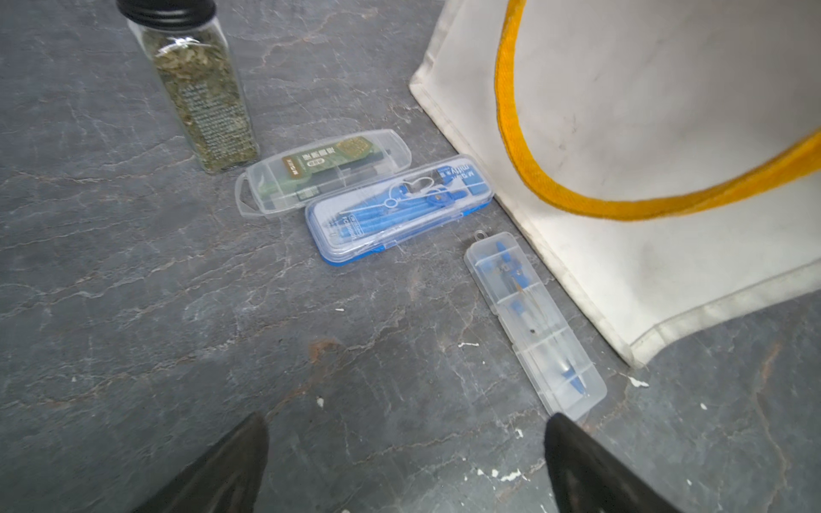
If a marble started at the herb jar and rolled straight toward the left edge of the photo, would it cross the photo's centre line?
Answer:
no
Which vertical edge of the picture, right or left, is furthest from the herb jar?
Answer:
right
